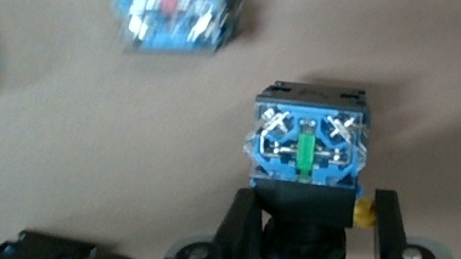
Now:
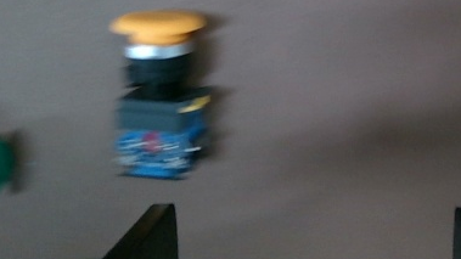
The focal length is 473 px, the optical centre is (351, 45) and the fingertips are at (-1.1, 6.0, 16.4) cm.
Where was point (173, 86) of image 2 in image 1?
out of view
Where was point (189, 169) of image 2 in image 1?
[217, 45]
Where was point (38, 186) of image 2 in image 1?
[7, 96]
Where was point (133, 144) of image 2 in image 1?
[138, 1]
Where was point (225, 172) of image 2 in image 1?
[265, 54]
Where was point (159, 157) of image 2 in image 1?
[178, 19]
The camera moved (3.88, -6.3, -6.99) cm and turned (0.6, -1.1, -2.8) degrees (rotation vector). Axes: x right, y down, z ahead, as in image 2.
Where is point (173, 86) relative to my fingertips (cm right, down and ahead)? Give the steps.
Match in image 1: out of view, so can't triangulate
Depth by eye ≈ 22.5 cm
Right of the camera = (x - centre x) · depth / focal length = (173 - 351) · 22.5 / 473 = -8.5 cm
Down from the camera = (y - centre y) · depth / focal length = (86 - 45) · 22.5 / 473 = 2.0 cm
From the fingertips = (right, down, depth) - fingertips = (-8.5, 2.0, 22.5) - (-1.1, 6.0, 16.4) = (-7.4, -4.0, 6.1) cm
Between the fingers? no
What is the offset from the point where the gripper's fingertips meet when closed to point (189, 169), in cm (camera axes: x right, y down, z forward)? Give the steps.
Match in image 1: (217, 45)
Lens distortion: small
Without the rotation = (217, 45) rotated by (-0.6, 1.1, 2.8) degrees = (227, 44)
Parallax in y = 44 - 169 = -125 px
Pixels from centre = 44 - 45 = -1 px
Depth = (focal length · move down - pixels from centre · move ahead) / parallax = (473 · (-6.3) - (-1) · (-6.99)) / (-125) = (-2979.9 - 6.99) / (-125) = -2986.89 / (-125) = 23.9 cm
Right of the camera = (x - centre x) · depth / focal length = (189 - 351) · 23.9 / 473 = -8.2 cm
Down from the camera = (y - centre y) · depth / focal length = (169 - 45) · 23.9 / 473 = 6.3 cm
From the fingertips = (right, down, depth) - fingertips = (-8.2, 6.3, 23.9) - (-1.1, 6.0, 16.4) = (-7.1, 0.3, 7.5) cm
Between the fingers? no
